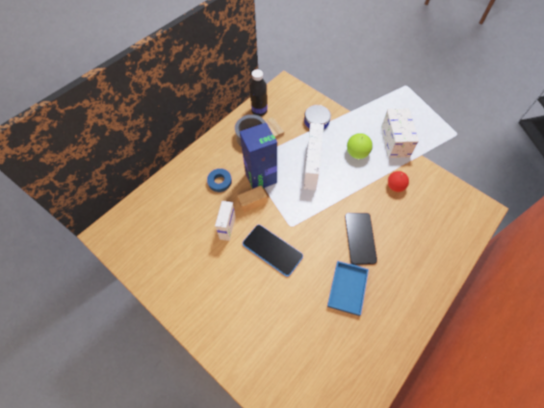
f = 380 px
Pick the farther one: the can at (x=317, y=115) or the phone at (x=360, y=239).
A) the can
B) the phone
Answer: A
What's the depth to point (x=375, y=261)?
A) 214 centimeters
B) 20 centimeters
C) 98 centimeters
D) 45 centimeters
Answer: C
I need to know which is nearer the camera, point (x=426, y=73) or the box at (x=259, y=156).
A) the box at (x=259, y=156)
B) point (x=426, y=73)
Answer: A
Give me the depth of point (x=407, y=235).
A) 102 centimeters
B) 60 centimeters
Answer: A
